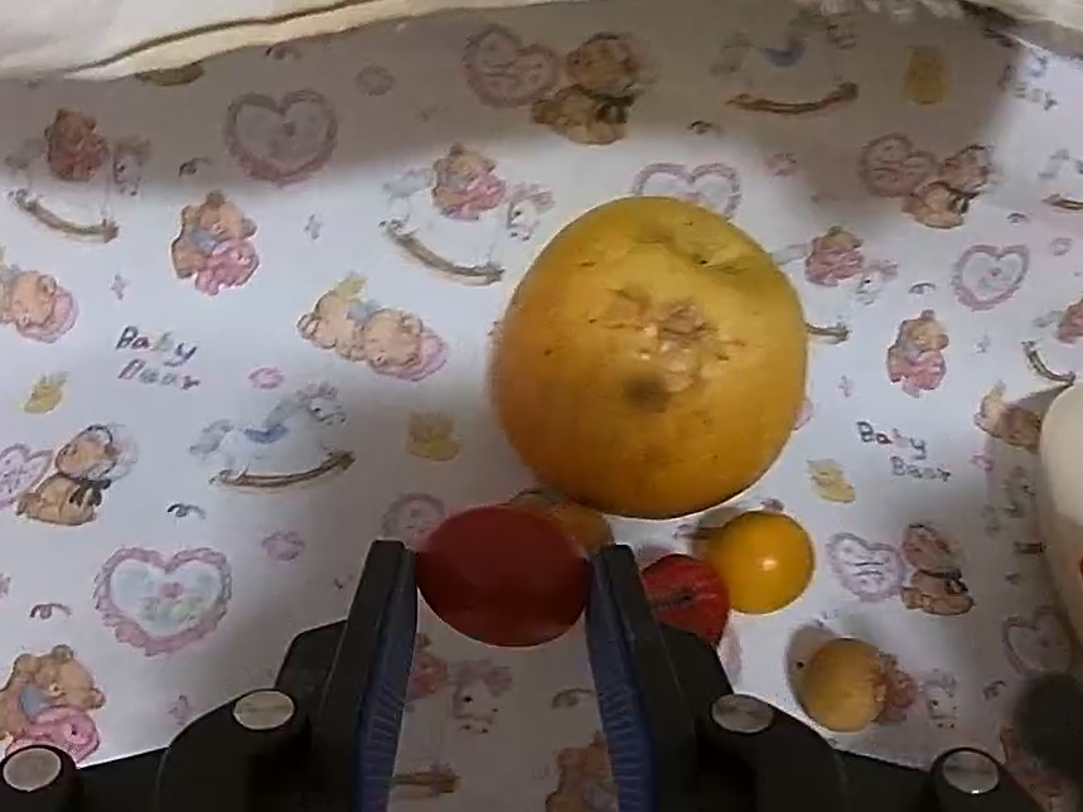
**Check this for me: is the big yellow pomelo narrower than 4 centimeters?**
No

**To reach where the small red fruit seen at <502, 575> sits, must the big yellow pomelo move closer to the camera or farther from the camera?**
Closer

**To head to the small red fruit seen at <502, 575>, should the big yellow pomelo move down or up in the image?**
Down

